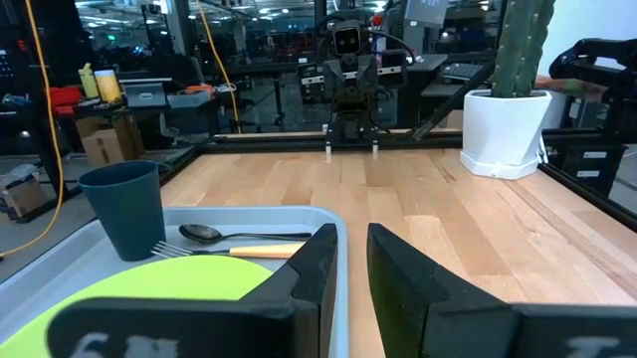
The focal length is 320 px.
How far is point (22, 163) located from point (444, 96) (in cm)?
352.7

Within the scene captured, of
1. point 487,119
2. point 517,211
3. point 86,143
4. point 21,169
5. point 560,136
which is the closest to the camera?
point 517,211

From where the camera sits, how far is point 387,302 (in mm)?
82

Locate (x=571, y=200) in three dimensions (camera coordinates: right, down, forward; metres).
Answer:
(0.399, 0.029, 0.507)

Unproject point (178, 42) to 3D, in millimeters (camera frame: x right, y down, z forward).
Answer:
(-1436, -1411, 3219)

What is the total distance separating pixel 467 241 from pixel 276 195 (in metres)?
0.313

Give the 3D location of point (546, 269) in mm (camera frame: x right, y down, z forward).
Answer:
(257, 100, 364)

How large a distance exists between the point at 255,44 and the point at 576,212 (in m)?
3.711

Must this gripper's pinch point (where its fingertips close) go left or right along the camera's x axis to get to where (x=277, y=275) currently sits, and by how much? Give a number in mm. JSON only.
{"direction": "left", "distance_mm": 19}

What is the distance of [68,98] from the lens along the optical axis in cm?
207.0

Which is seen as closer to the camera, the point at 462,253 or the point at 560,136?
the point at 462,253

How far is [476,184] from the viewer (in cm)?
57.8

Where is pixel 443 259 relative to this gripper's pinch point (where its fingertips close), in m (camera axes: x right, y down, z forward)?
(0.138, 0.074, 0.281)

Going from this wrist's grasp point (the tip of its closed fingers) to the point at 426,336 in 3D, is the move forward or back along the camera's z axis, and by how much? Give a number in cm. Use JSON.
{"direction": "back", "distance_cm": 5.0}

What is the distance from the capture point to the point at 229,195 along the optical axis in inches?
22.62

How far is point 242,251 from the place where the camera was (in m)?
0.405

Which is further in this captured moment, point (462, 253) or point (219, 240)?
point (219, 240)

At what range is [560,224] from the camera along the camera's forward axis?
447mm

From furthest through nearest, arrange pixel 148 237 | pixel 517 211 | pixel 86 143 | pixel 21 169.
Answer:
pixel 86 143
pixel 21 169
pixel 517 211
pixel 148 237

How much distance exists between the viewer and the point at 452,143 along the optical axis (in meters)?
0.755

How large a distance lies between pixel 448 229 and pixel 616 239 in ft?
0.676

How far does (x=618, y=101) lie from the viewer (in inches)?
28.16

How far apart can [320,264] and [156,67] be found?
2.975m

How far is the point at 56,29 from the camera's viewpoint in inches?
110.06

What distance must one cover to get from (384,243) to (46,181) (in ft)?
10.990

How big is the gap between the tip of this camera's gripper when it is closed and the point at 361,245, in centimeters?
32.4

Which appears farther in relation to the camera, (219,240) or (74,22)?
(74,22)
